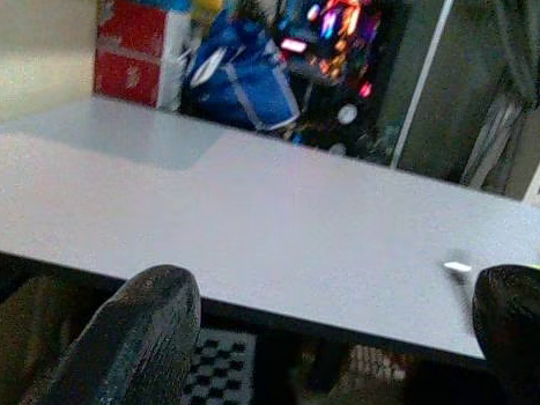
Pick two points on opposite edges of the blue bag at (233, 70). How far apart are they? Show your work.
True size ≈ 23.6 cm
Edge pixels: (197, 56), (292, 94)
Size in pixels = √((292 − 197)² + (94 − 56)²) = 102 px
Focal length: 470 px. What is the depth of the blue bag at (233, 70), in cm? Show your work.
Depth = focal length × true size ÷ size in pixels = 470 × 23.6 ÷ 102 = 108.7 cm
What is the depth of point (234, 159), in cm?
80.9
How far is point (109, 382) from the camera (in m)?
0.061
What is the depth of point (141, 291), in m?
0.082
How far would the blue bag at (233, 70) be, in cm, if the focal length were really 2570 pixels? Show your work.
Depth = focal length × true size ÷ size in pixels = 2570 × 23.6 ÷ 102 = 594.6 cm
